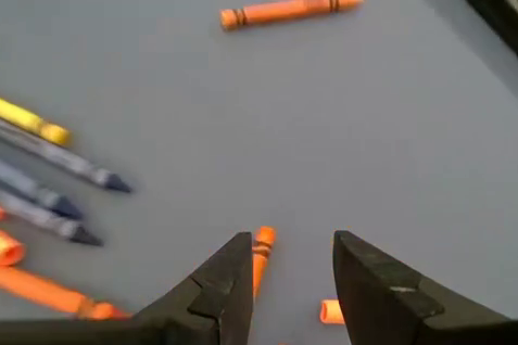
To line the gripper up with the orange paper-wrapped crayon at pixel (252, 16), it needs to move 1.5 centimeters to the left.
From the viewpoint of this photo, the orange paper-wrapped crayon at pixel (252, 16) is 20.5 centimeters away.
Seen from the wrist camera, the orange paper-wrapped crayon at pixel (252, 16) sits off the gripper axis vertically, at 8.0 centimeters up.
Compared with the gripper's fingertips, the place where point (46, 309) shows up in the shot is lower.
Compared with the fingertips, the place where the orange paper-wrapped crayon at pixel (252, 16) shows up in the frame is higher.
